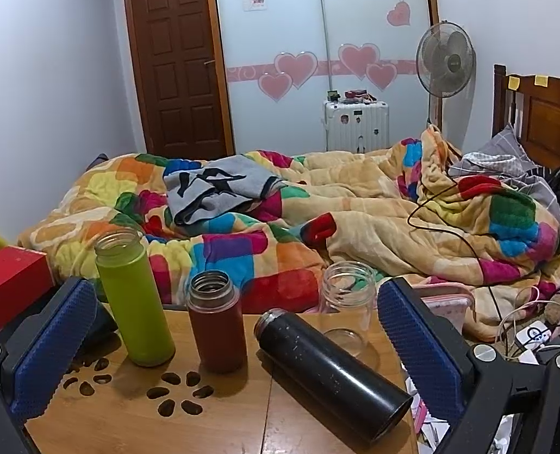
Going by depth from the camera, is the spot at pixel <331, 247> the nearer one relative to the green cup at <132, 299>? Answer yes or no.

no

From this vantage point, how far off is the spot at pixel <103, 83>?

226 centimetres

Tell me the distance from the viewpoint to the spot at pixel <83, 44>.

190 centimetres

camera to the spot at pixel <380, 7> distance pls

185 centimetres

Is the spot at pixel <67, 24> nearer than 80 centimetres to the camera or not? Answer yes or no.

no

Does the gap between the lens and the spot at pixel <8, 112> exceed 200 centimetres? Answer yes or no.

no

